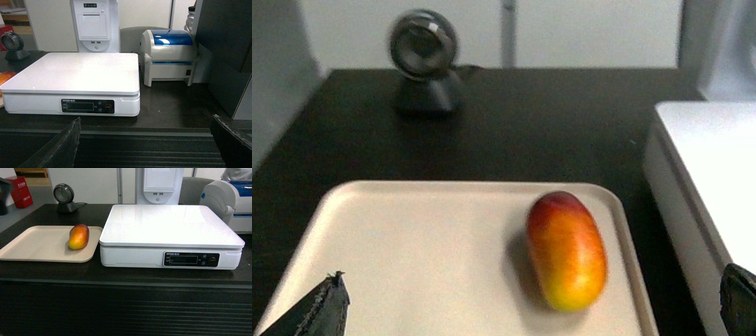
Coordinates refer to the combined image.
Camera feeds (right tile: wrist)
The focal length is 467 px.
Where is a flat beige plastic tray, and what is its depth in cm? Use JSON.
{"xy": [398, 283], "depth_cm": 40.3}
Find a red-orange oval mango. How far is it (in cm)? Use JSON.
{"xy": [567, 249], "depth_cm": 35.9}
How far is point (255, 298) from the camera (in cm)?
39.5
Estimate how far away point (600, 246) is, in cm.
36.9
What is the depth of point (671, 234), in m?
0.407
